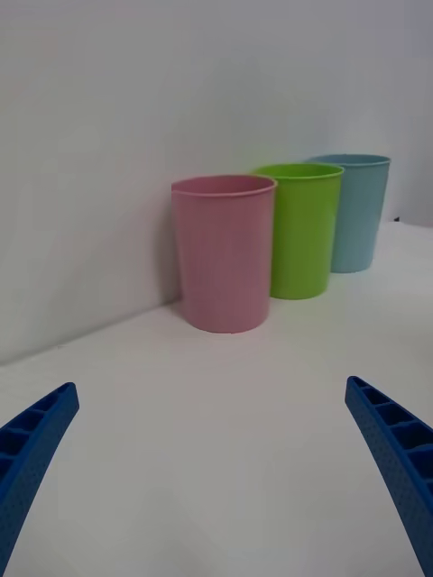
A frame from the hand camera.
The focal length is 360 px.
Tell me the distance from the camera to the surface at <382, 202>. It's roughly 0.717 meters from the lens.
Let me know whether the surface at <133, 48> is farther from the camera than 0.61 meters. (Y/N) N
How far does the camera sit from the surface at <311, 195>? It's roughly 0.575 meters from the lens.
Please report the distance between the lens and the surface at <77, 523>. The surface at <77, 523> sits about 0.308 meters away.
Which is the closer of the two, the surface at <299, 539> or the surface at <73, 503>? I'd say the surface at <299, 539>.
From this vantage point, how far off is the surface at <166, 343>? The surface at <166, 343> sits about 0.558 meters away.
